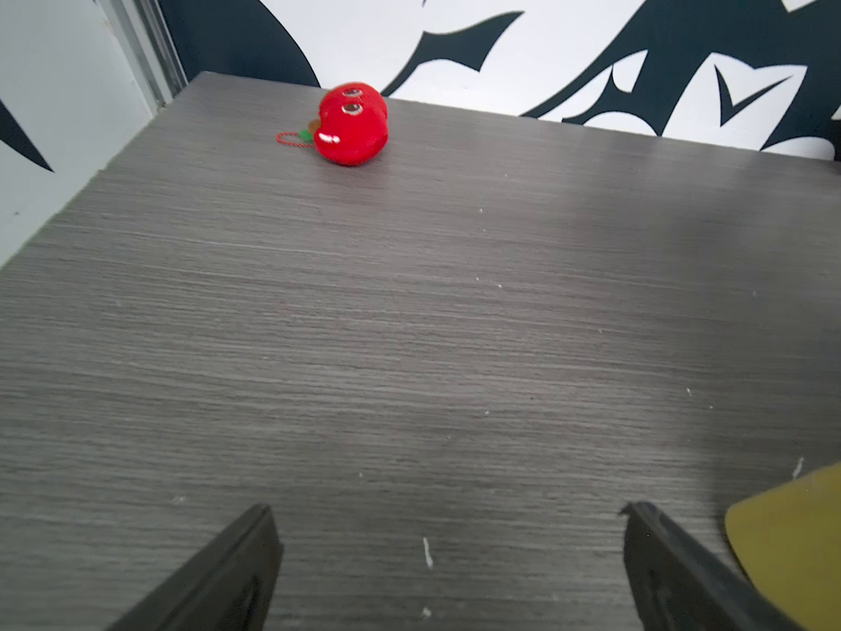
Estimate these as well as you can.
The round red toy at <352, 133> — how far ahead of the fingertips along the approach axis?
A. 43.1 cm B. 24.4 cm
B
Report the horizontal and vertical correction that brings the gripper in line with the round red toy at <352, 133>.
A. left by 6.8 cm, down by 7.9 cm B. right by 6.8 cm, down by 7.9 cm C. right by 6.8 cm, up by 7.9 cm D. left by 6.8 cm, up by 7.9 cm
D
